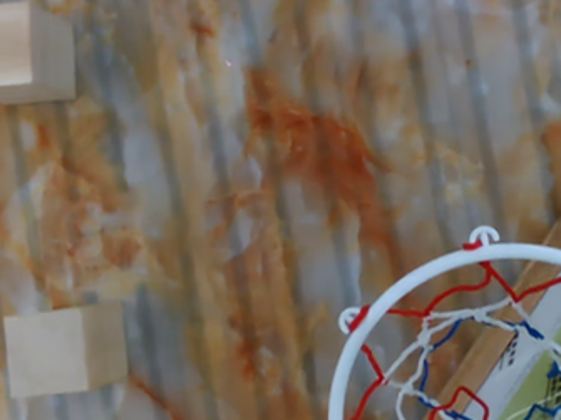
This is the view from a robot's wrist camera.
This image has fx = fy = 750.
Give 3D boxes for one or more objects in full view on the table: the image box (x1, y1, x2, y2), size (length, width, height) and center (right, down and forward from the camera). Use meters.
wooden cube: [5, 303, 127, 398], [0.065, 0.058, 0.063], [-0.152, 0.103, 0.589] m

